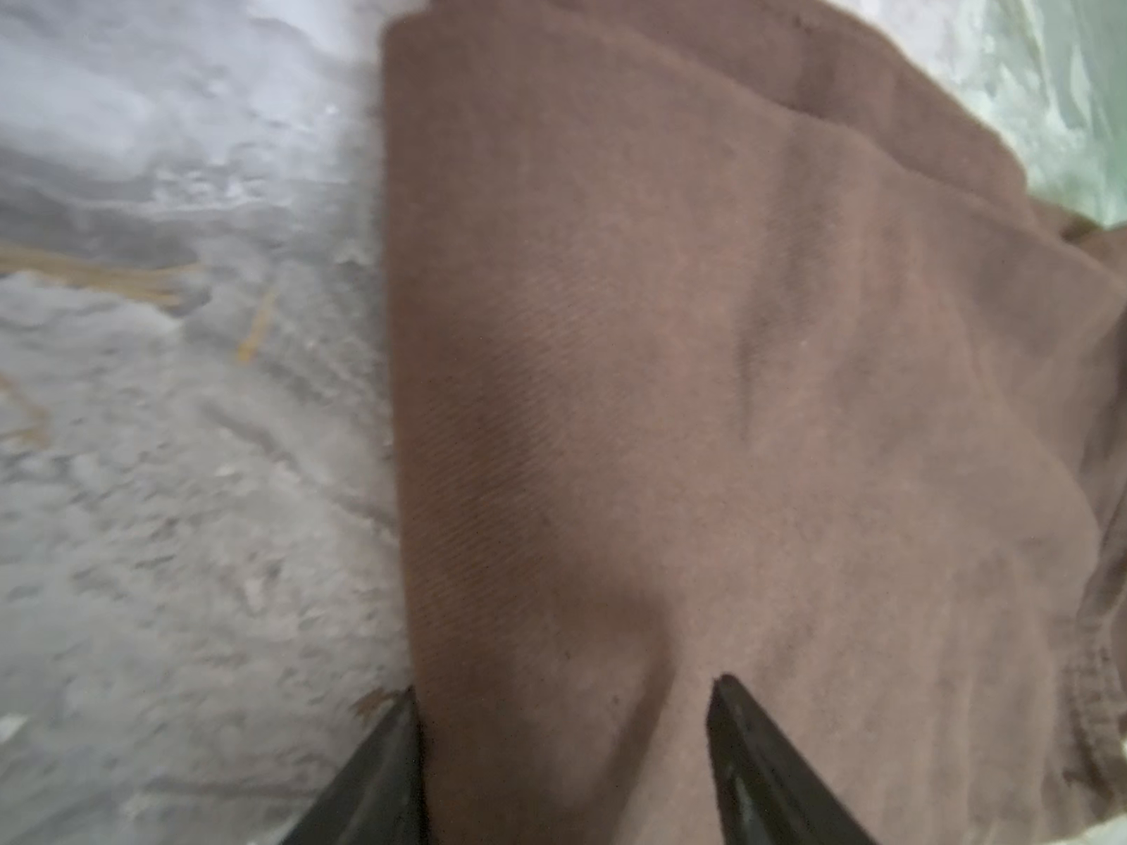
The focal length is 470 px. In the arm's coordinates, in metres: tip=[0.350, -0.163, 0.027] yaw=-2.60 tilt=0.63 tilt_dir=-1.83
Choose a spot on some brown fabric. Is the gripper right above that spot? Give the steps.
Brown fabric: pixel (831, 427)
Where the gripper would land: (531, 668)
Offset right in the picture ≈ 0.071 m
Offset up in the picture ≈ 0.052 m
Picture right, in the arm's axes = (cos(yaw), sin(yaw)) = (cos(-2.60), sin(-2.60)) = (-0.857, -0.516)
Picture up, in the arm's axes = (-sin(yaw), cos(yaw)) = (0.516, -0.857)
Move = offset right × picture right + offset up × picture up = 0.071 × (-0.857, -0.516) + 0.052 × (0.516, -0.857) = (-0.034, -0.081) m
Goal = tip + move = (0.350, -0.163) + (-0.034, -0.081) = (0.316, -0.244) m
Distance to move = √((-0.034)² + (-0.081)²) = 0.088 m
Lined up (within 0.02 m)? 0.088 ≥ 0.02, so no
